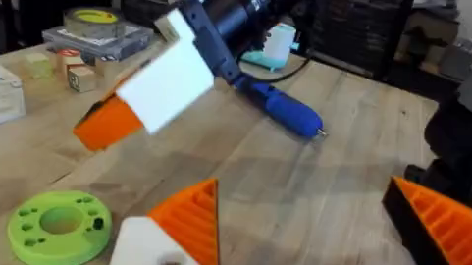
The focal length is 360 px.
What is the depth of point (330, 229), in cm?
42.3
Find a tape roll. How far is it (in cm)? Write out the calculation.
Location: (91, 23)
Endpoints: (65, 23), (121, 23)
Apparent size = 121 − 65 = 56 px
Actual size ≈ 10.1 cm
Distance = focal length × actual size ÷ apparent size = 360 × 10.1 ÷ 56 = 64.9 cm
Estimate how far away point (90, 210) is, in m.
0.350
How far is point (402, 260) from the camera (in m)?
0.403
